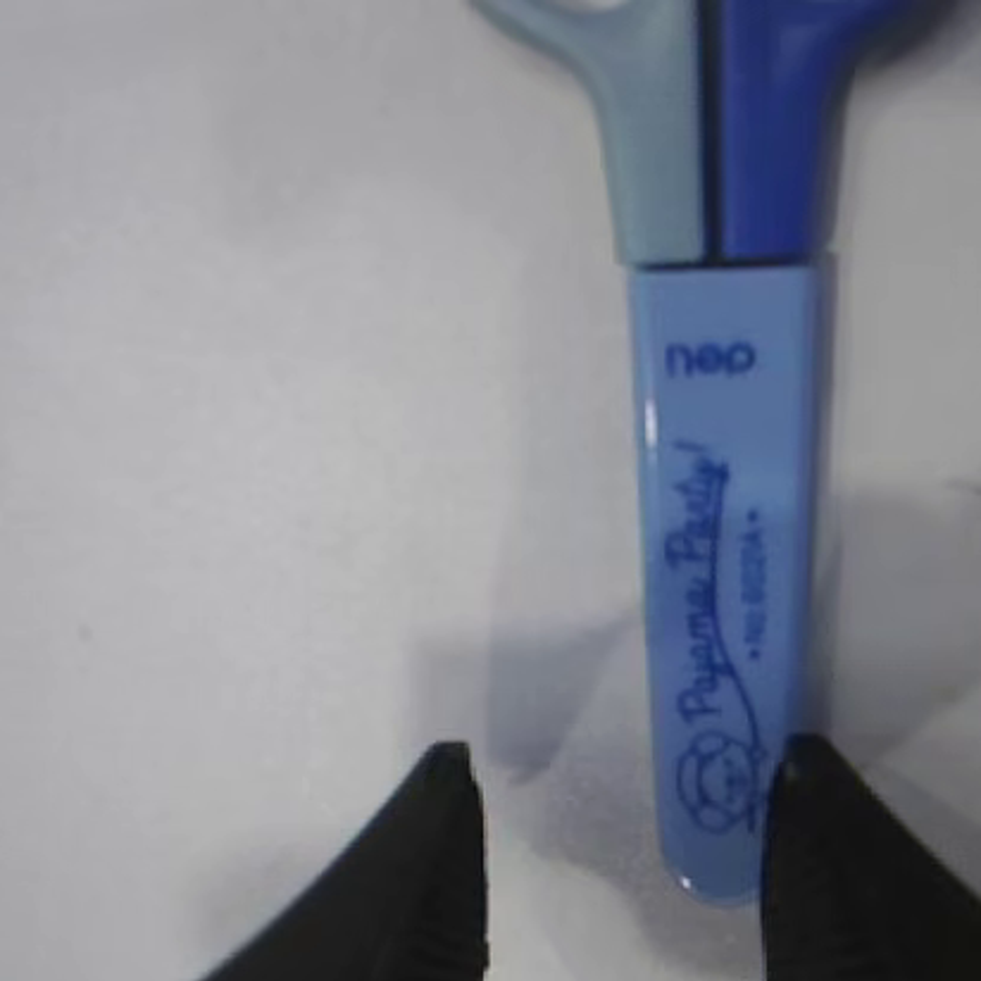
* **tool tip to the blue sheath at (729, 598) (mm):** 21
